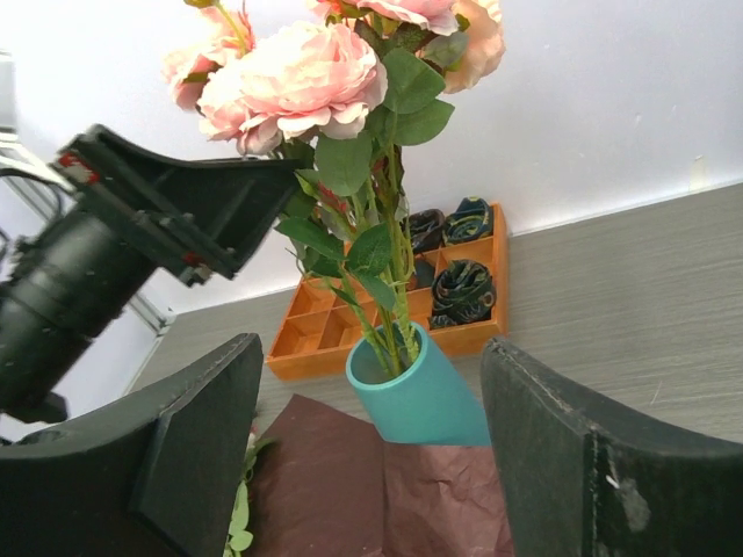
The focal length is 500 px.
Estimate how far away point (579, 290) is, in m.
0.637
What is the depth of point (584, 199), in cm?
74.1
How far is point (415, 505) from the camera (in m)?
0.389
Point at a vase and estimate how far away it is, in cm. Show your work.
Location: (422, 405)
Edge pixels: (372, 422), (458, 373)
Apparent size = √((458 − 372)² + (422 − 373)²) = 99 px
Real size ≈ 7.7 cm
Distance = focal length × real size ÷ apparent size = 500 × 7.7 ÷ 99 = 38.9 cm
